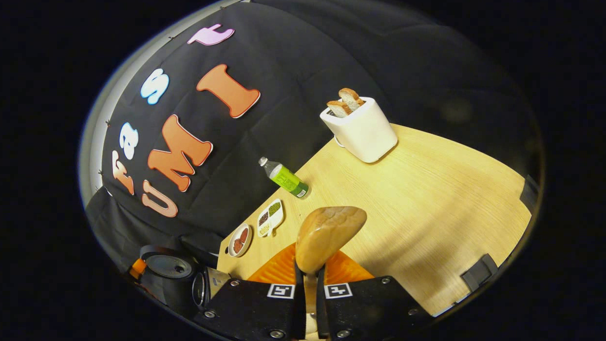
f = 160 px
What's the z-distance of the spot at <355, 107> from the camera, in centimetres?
That's 32.6 cm.
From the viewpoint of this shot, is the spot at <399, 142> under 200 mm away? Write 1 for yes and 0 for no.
0
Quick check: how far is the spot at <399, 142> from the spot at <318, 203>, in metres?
Somewhere around 0.301 m.
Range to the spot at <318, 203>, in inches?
It's roughly 17.5 in from the lens.
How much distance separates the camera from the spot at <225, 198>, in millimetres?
742 mm or so.
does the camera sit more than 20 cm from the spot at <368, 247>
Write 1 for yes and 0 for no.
1
